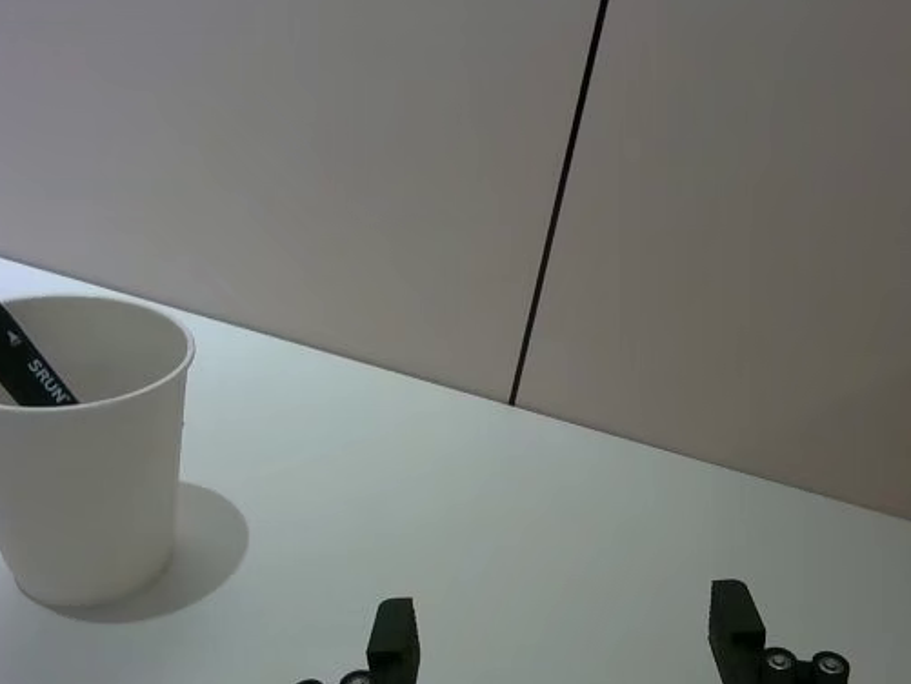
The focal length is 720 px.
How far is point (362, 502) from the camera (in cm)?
40.3
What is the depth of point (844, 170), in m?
0.390
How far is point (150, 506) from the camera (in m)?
0.293
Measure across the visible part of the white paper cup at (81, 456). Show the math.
Physical size: about 13.0 cm
Edges: (81, 297), (81, 604)
Apparent size = 604 - 297 = 307 px
